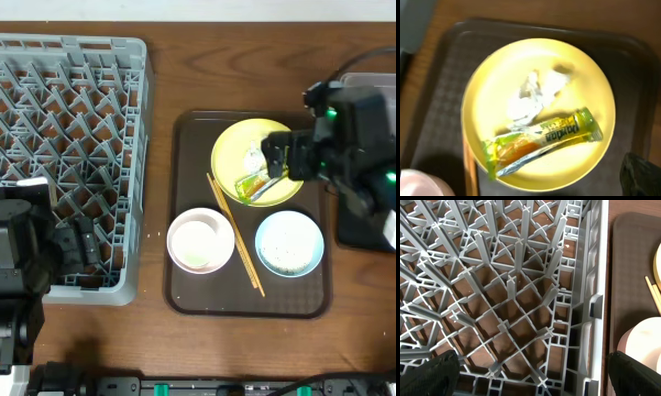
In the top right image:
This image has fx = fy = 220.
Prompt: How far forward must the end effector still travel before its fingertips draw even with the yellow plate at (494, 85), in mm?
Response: 202 mm.

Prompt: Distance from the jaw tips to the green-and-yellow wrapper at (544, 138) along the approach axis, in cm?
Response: 13.9 cm.

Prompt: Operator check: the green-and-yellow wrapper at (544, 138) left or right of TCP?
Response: Right.

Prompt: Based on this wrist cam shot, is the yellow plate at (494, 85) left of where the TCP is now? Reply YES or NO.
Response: YES.

